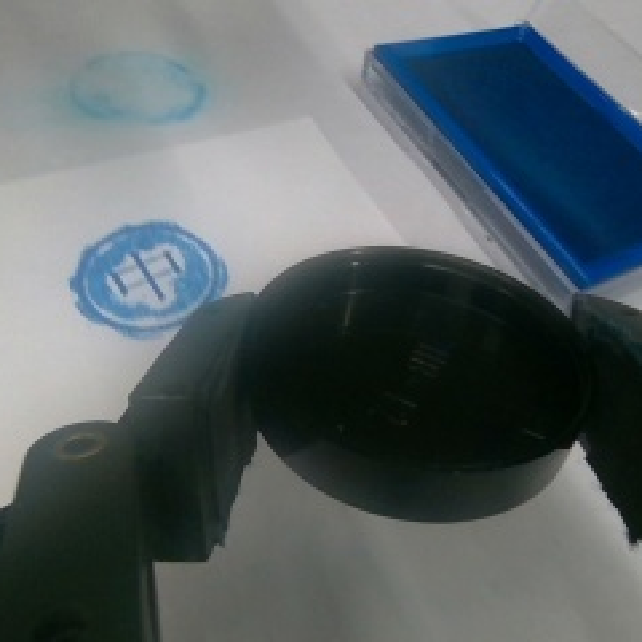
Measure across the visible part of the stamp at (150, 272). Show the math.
True size ≈ 4.0 cm
Edge pixels: (90, 320), (196, 238)
Size in the image = √((196 - 90)² + (320 - 238)²) = 134 px
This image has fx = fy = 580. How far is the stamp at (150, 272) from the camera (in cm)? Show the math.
Distance from the camera = focal length · true size / size in the image = 580 · 4.0 / 134 = 17.3 cm
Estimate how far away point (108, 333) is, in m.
0.16
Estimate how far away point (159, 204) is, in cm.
18.7
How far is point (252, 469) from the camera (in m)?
0.14
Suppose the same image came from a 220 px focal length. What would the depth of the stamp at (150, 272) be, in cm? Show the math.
Distance from the camera = focal length · true size / size in the image = 220 · 4.0 / 134 = 6.6 cm
